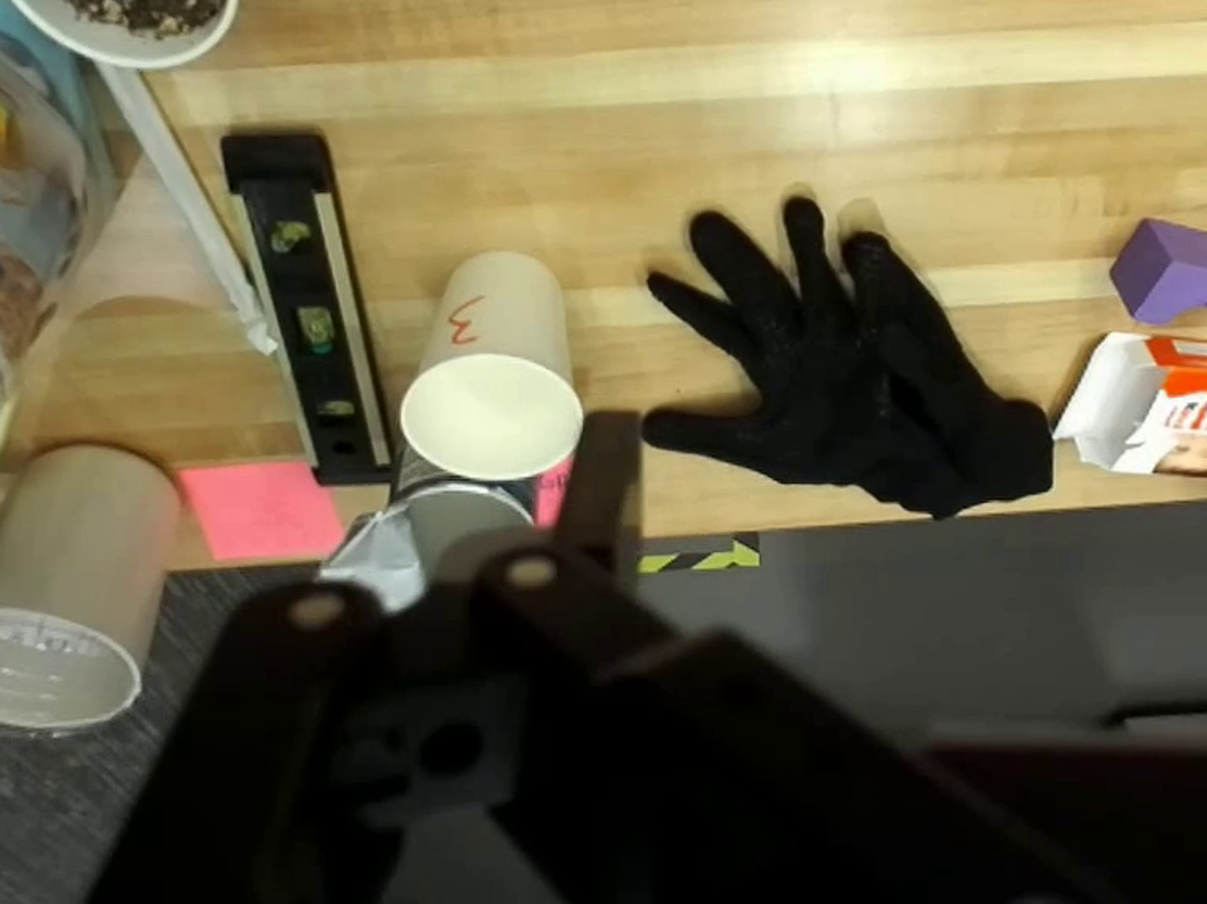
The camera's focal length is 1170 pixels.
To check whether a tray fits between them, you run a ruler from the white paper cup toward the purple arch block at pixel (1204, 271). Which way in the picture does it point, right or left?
Right
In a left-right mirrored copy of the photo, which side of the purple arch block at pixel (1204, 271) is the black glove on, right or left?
Right
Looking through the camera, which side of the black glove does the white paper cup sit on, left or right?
Left
